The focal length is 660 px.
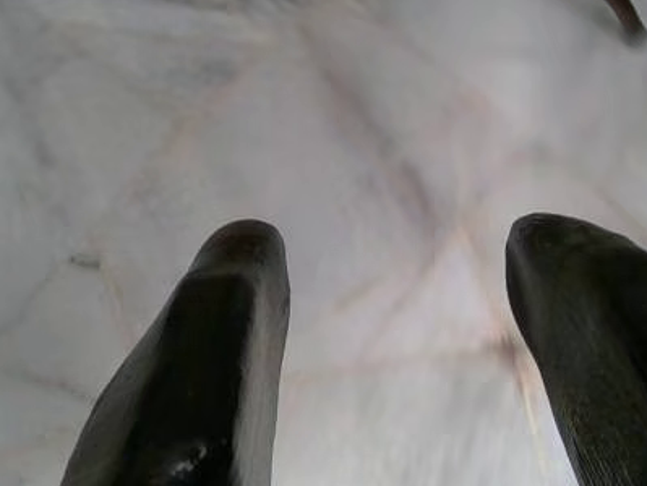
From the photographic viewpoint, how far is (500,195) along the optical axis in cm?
77.4

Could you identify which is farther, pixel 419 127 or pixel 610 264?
pixel 419 127

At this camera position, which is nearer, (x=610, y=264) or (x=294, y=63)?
(x=610, y=264)

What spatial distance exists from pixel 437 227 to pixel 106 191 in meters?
0.373

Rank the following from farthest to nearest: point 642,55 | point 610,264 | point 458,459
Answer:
1. point 642,55
2. point 458,459
3. point 610,264

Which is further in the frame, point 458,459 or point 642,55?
point 642,55

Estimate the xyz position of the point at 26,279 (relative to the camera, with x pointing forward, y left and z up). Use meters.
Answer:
(0.696, 0.311, -0.038)

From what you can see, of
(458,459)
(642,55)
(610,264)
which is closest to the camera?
(610,264)

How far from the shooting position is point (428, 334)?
0.729m

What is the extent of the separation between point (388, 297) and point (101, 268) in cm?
31.2

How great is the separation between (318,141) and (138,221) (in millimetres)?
221

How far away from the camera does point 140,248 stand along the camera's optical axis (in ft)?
2.339

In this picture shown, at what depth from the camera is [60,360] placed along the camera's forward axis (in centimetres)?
68.5

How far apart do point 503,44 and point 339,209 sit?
308 millimetres

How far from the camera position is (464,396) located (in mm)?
722

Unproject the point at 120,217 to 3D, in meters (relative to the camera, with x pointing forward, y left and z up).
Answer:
(0.717, 0.220, 0.028)

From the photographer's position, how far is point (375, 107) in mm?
778

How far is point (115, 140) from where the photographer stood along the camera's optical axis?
0.735m

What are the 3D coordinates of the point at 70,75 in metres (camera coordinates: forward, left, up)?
(0.755, 0.295, 0.196)

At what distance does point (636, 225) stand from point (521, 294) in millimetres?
779

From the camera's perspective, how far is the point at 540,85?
809 mm

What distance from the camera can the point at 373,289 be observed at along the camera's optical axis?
73.1 centimetres

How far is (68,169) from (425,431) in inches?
18.94
